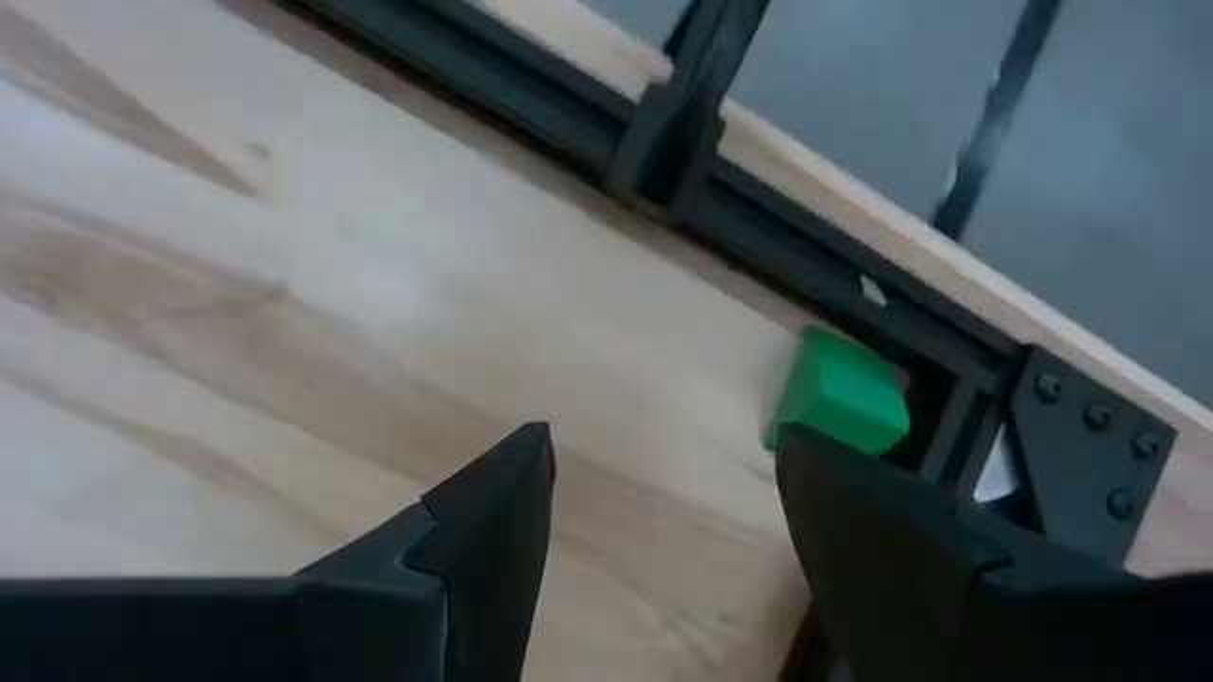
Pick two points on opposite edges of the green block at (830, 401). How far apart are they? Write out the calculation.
Real size ≈ 3.7 cm
Edges: (785, 385), (908, 431)
Size in pixels = √((908 - 785)² + (431 - 385)²) = 131 px
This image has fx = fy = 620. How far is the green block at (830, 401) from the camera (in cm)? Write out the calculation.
Distance from the camera = focal length × real size / size in pixels = 620 × 3.7 / 131 = 17.5 cm
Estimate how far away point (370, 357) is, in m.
0.165
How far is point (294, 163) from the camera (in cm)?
16.1
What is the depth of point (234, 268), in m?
0.158
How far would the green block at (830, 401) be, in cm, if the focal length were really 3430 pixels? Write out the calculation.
Distance from the camera = focal length × real size / size in pixels = 3430 × 3.7 / 131 = 96.9 cm
